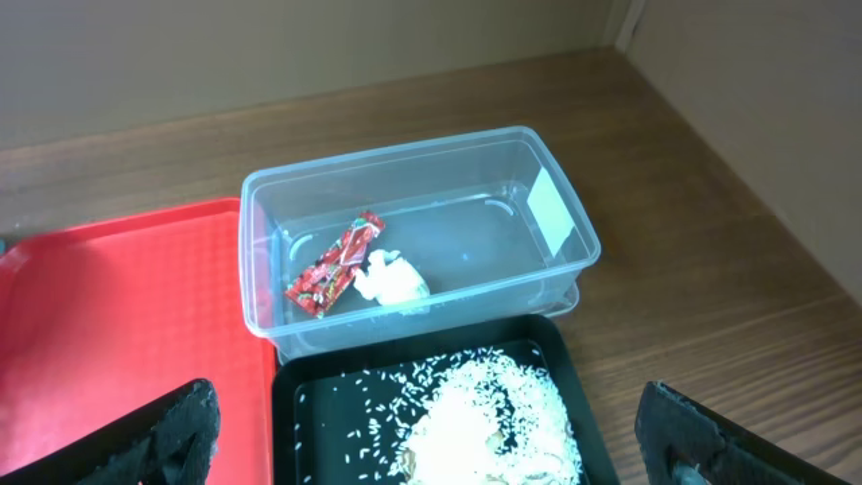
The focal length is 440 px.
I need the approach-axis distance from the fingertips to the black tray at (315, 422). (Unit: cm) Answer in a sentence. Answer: The gripper's remaining advance to be level with the black tray at (315, 422) is 22.2 centimeters.
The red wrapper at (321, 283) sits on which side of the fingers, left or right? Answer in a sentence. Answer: The red wrapper at (321, 283) is positioned to the gripper's left.
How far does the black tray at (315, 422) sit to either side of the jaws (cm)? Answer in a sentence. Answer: The side-to-side move that centers the gripper on the black tray at (315, 422) is 10.3 centimeters to the left.
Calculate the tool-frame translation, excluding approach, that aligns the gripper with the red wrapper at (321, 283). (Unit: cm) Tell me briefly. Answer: It's 11.4 centimeters to the left and 16.1 centimeters down.
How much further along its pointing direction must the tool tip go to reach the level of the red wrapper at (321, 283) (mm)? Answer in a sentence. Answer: The along-axis distance from the fingertips to the red wrapper at (321, 283) works out to 328 millimeters.
